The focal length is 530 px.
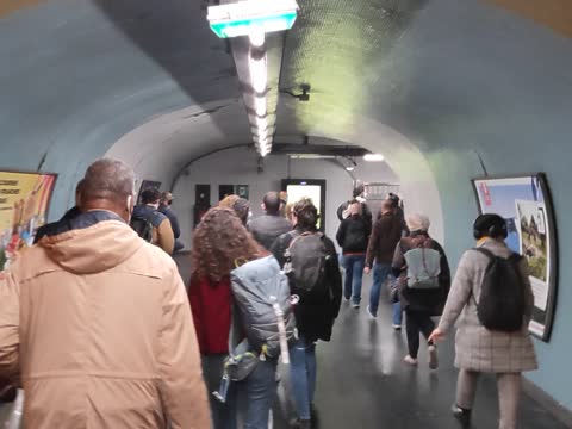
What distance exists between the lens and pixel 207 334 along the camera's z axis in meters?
2.97

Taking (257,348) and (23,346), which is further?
(257,348)

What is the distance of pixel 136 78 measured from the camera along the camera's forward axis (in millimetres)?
5142

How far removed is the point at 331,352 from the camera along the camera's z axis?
6.73 metres

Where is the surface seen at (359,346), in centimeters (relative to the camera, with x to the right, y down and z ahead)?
(95, 171, 702)

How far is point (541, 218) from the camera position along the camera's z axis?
17.6 feet

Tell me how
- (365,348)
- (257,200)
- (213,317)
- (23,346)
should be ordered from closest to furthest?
(23,346), (213,317), (365,348), (257,200)

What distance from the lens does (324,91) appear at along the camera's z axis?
6.94 metres

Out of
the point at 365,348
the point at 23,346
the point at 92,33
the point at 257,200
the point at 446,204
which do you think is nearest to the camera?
the point at 23,346

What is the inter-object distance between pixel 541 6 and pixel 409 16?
34.8 inches

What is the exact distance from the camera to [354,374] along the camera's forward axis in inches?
232

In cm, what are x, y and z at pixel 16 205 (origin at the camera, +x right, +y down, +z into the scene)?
(-284, -9, 543)

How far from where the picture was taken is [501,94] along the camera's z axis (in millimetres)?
4489

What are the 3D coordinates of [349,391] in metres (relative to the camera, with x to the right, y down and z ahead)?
(0.63, 1.76, 5.36)

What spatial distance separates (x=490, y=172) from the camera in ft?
21.1

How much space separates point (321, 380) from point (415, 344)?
1.28 meters

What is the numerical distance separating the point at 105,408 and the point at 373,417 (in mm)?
3403

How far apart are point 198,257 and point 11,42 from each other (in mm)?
1742

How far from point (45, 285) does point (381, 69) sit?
4.01m

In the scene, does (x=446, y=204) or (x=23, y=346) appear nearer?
(x=23, y=346)

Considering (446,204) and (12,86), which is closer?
(12,86)

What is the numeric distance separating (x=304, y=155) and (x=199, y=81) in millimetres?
11091

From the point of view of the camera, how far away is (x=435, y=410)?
16.3 feet
